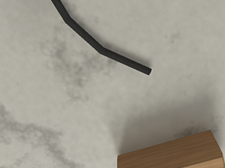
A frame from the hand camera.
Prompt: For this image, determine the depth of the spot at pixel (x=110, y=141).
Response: ~152mm

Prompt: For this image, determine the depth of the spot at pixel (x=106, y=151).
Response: ~155mm

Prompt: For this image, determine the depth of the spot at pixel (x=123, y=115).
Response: ~146mm

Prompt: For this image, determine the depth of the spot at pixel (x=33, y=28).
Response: ~129mm

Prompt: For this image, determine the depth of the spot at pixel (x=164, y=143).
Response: ~150mm

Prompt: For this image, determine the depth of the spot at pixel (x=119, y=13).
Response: ~126mm

